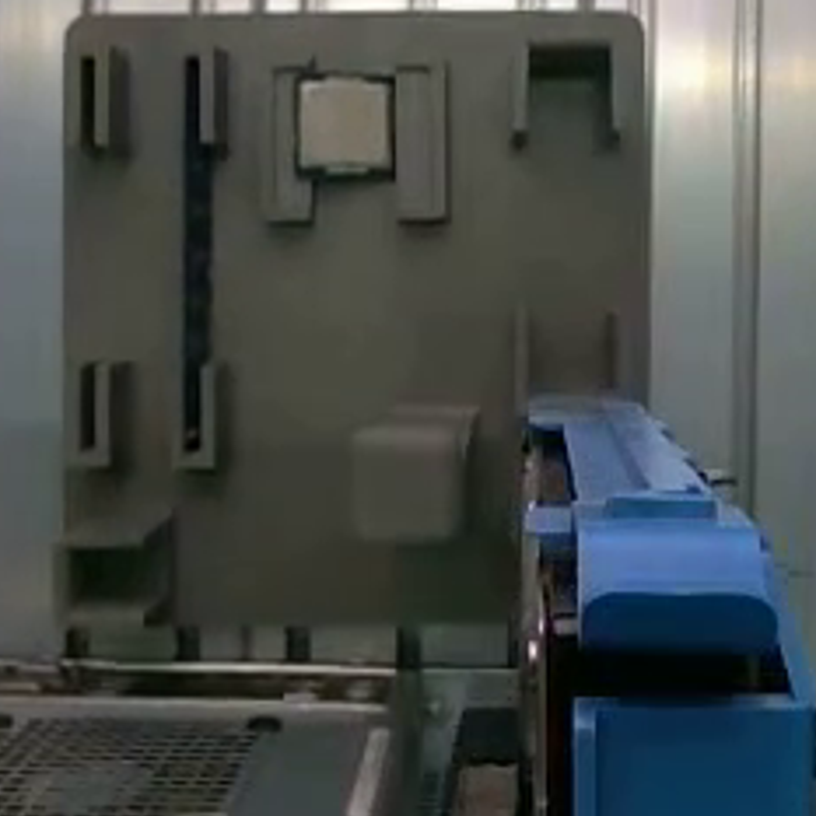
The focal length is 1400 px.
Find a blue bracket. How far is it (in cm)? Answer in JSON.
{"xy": [691, 782], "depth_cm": 11.7}
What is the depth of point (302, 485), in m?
0.495
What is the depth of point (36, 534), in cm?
50.1
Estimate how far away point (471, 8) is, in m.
0.509
